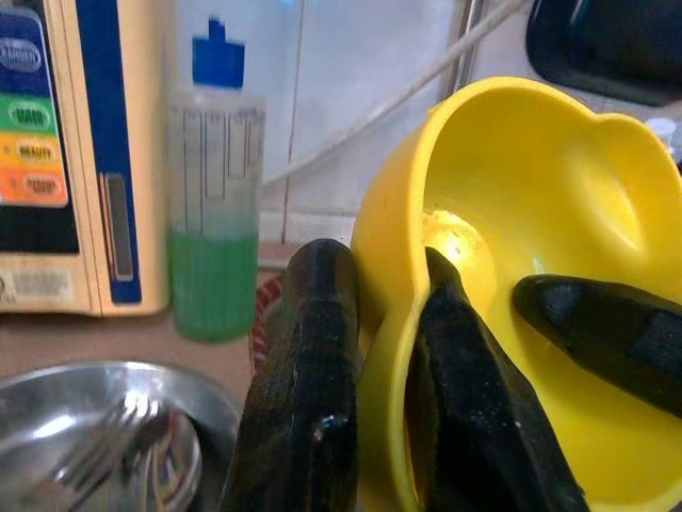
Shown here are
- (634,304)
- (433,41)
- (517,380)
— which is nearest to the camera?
(517,380)

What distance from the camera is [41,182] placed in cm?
24.5

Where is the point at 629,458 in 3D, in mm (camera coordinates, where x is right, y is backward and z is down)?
(86, -125, 61)

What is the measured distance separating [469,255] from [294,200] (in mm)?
336

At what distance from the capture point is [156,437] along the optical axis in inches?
8.20

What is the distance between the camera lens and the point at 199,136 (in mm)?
251

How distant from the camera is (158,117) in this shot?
0.823 ft

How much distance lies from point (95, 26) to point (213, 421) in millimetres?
213

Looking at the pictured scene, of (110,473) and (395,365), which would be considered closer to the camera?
(395,365)

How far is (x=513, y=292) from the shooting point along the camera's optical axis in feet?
0.546

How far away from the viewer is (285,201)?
1.574 ft

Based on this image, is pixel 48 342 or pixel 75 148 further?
pixel 48 342

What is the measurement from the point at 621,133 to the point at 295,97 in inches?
13.62

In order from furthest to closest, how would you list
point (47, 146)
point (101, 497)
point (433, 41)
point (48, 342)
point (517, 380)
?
1. point (433, 41)
2. point (48, 342)
3. point (47, 146)
4. point (101, 497)
5. point (517, 380)

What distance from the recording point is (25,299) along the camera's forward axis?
27.2 cm

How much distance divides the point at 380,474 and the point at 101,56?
0.823 ft

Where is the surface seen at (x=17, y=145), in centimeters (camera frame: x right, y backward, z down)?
(-17.9, -23.4, -5.9)

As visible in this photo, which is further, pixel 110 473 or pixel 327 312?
pixel 110 473

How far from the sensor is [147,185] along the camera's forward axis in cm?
26.1

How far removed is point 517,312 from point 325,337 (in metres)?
0.126

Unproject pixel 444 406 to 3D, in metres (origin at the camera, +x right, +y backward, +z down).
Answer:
(0.014, -0.058, 0.021)

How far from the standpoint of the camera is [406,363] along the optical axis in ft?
0.223

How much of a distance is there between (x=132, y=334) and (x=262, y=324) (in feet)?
0.320
